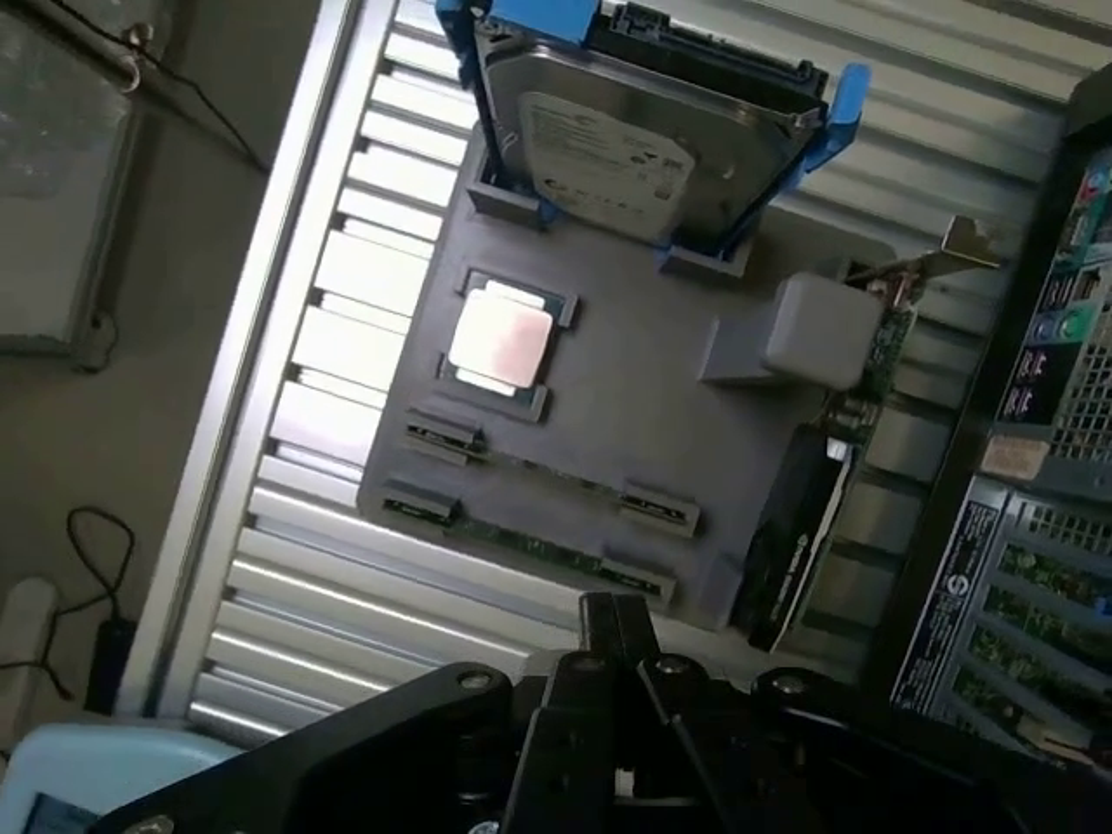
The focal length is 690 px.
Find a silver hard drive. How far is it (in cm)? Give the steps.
Position in the image: (608, 146)
Edge pixels: (485, 99), (795, 168)
Size in the image = √((795 − 485)² + (168 − 99)²) = 318 px
Actual size ≈ 10.6 cm
Depth = focal length × actual size / size in the image = 690 × 10.6 / 318 = 23.0 cm
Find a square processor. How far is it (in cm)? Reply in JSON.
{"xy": [506, 336], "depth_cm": 32.1}
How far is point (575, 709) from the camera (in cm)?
9.4
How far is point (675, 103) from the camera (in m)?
0.190
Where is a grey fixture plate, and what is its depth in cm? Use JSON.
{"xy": [608, 391], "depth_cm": 33.6}
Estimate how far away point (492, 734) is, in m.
0.100
